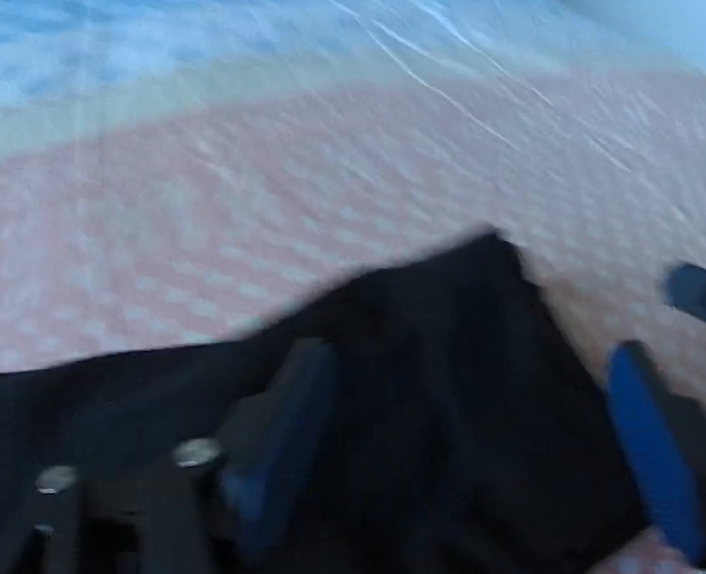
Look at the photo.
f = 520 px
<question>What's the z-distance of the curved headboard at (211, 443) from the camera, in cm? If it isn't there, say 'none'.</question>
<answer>none</answer>
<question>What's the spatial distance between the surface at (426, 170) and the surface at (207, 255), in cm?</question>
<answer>Around 16.7 cm.</answer>
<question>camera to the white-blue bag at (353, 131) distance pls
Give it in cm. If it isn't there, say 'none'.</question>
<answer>none</answer>
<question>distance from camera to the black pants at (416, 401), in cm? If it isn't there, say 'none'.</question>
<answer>Around 22.6 cm.</answer>
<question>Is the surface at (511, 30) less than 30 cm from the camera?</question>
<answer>No.</answer>
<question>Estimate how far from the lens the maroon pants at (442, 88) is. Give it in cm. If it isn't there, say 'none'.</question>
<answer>none</answer>
